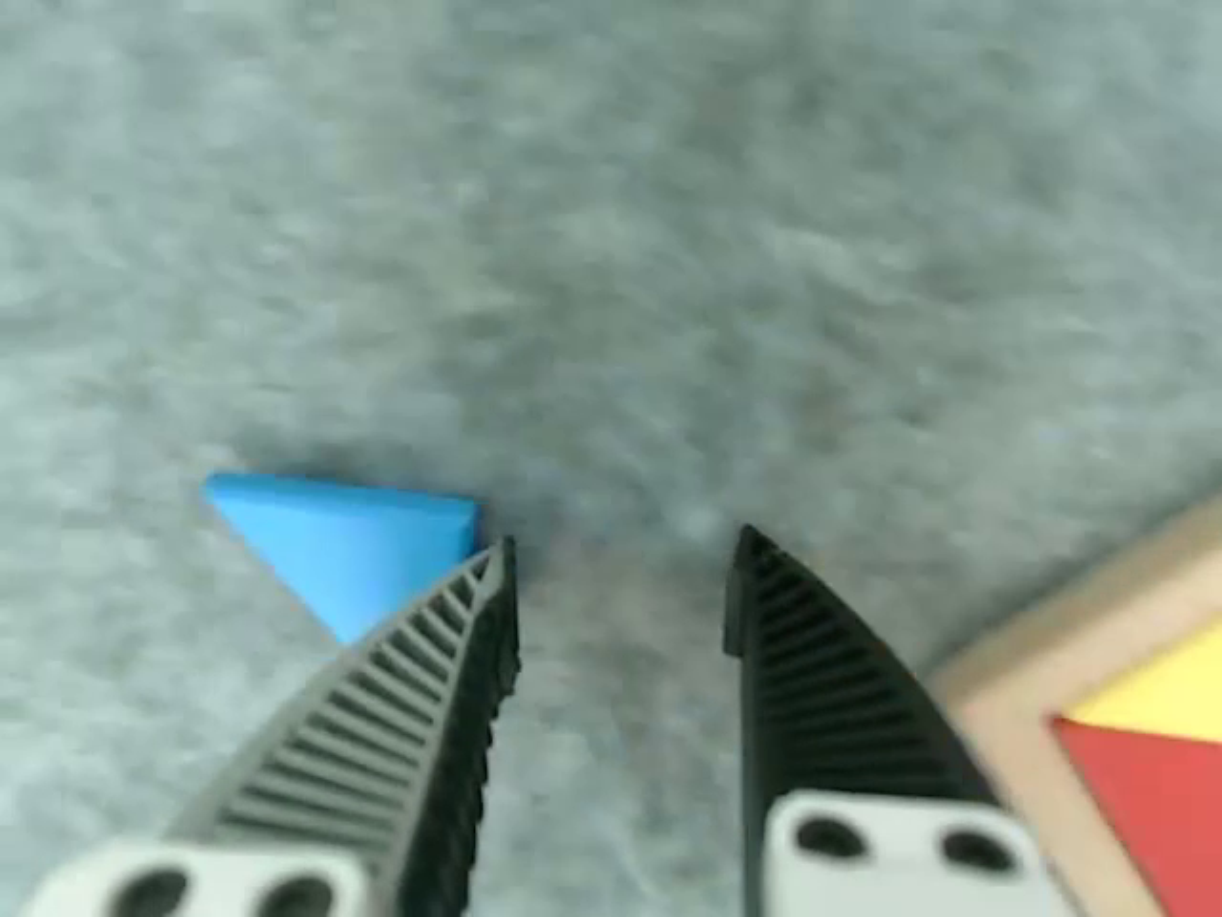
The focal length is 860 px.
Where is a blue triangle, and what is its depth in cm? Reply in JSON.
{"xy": [346, 537], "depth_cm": 11.6}
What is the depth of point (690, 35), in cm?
10.3
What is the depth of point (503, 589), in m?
0.111
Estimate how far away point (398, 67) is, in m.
0.103
